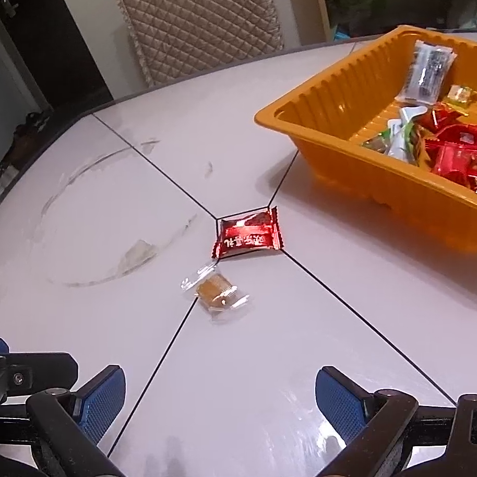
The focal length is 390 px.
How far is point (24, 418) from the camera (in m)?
0.082
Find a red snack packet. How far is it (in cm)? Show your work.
Pixel: (253, 230)
Opposite edges: (218, 239), (279, 228)
Size in the image = √((279 - 218)² + (239 - 228)²) = 62 px
Physical size ≈ 4.7 cm
Depth = focal length · physical size / size in the image = 390 · 4.7 / 62 = 29.6 cm
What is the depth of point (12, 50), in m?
2.346
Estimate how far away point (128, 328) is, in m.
0.285
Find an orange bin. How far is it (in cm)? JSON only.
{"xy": [338, 109], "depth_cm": 32.4}
